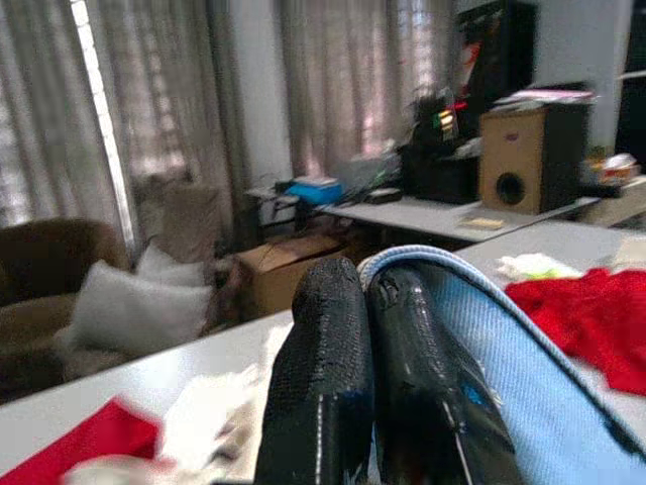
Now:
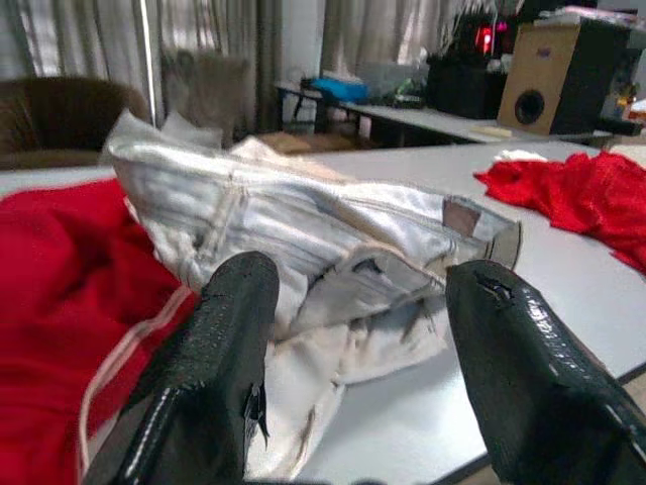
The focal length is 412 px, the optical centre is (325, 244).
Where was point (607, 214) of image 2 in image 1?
out of view
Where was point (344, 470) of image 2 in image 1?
out of view
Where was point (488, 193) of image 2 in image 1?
hidden
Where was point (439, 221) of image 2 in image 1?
out of view
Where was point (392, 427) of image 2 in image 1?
out of view
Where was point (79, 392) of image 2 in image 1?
out of view
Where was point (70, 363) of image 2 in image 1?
out of view
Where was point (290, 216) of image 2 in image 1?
out of view
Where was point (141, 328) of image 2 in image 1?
out of view
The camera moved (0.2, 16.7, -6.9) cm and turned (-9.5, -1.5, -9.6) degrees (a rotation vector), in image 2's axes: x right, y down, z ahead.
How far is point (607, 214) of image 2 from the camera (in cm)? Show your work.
Same point in image 1: out of view, so can't triangulate
Depth by eye ≈ 60.4 cm
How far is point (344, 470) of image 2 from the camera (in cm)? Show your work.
Same point in image 1: out of view, so can't triangulate
Depth by eye ≈ 23.8 cm
